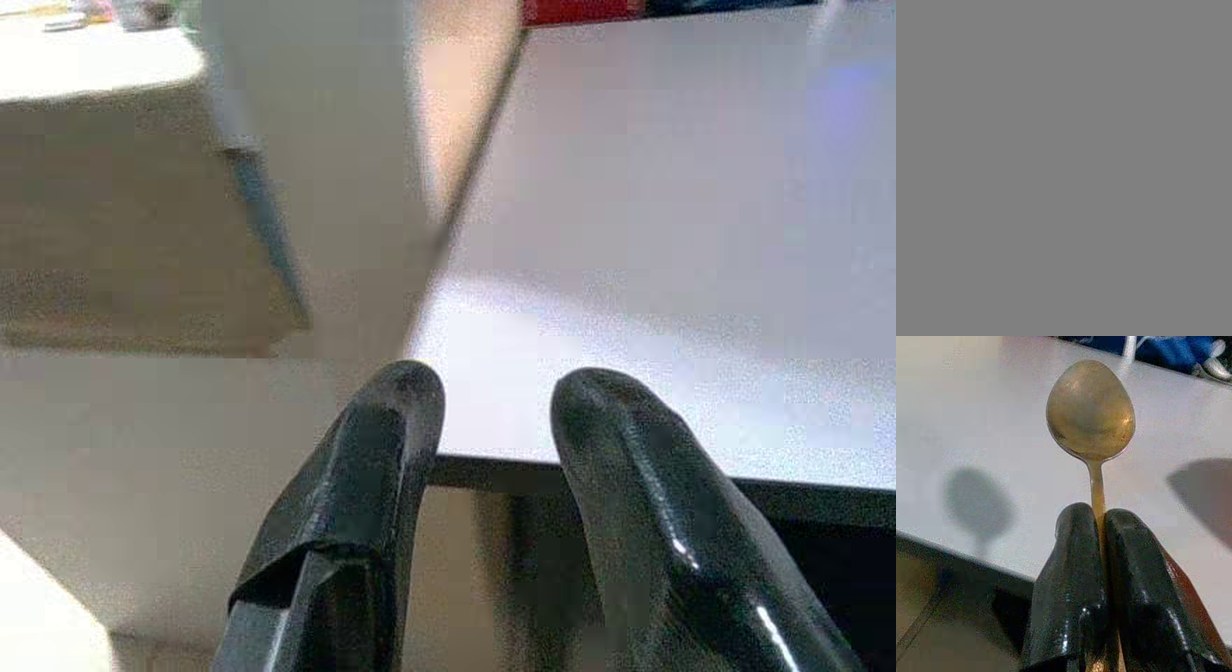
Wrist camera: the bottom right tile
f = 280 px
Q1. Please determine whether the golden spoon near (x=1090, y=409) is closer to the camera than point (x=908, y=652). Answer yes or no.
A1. yes

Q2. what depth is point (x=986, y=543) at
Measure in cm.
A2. 15.5 cm

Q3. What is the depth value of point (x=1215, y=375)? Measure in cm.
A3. 76.6 cm

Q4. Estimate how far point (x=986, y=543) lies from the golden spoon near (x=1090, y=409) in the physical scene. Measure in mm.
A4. 87 mm

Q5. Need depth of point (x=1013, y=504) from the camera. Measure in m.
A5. 0.180 m

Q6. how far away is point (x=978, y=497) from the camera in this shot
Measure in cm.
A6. 17.9 cm

